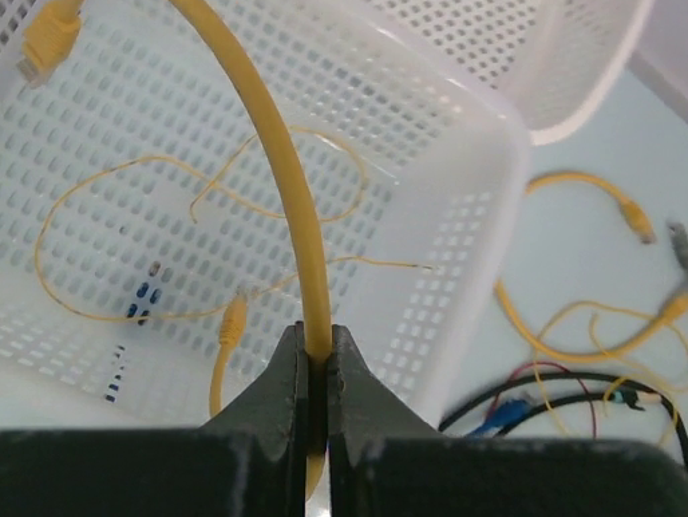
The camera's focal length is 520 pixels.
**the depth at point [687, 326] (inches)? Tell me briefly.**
19.2 inches, roughly.

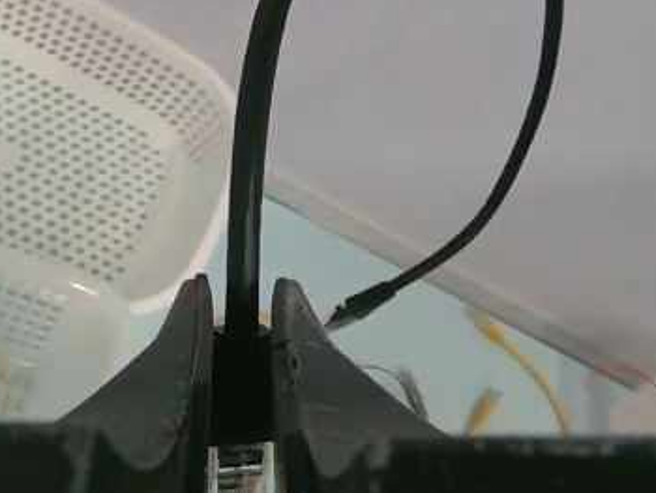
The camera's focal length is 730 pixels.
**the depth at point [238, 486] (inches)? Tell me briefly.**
4.9 inches, roughly.

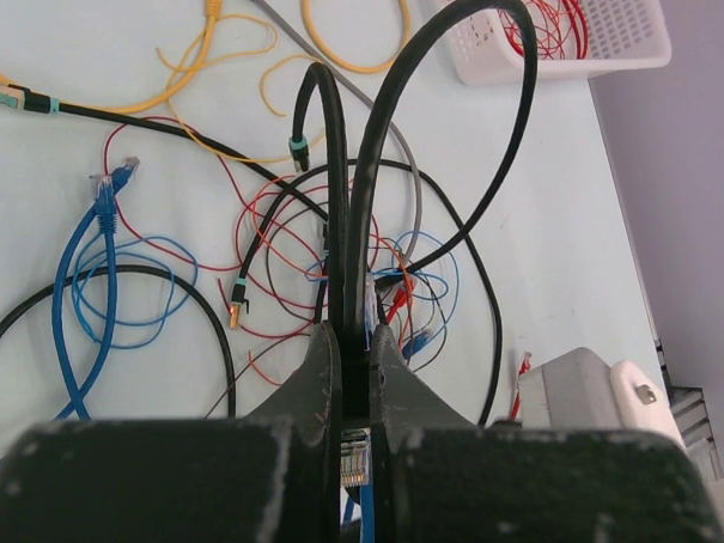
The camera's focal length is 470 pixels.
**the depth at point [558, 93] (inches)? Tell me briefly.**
26.6 inches, roughly.

